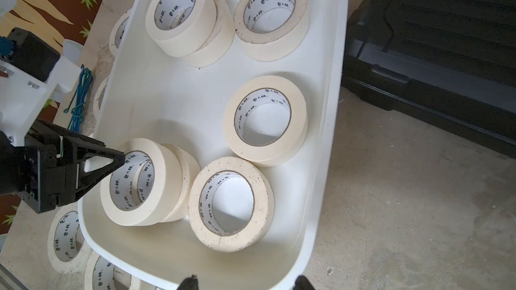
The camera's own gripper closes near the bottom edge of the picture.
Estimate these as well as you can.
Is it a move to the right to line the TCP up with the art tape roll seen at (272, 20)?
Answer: Yes
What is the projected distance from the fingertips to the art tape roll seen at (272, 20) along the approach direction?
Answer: 36.1 cm
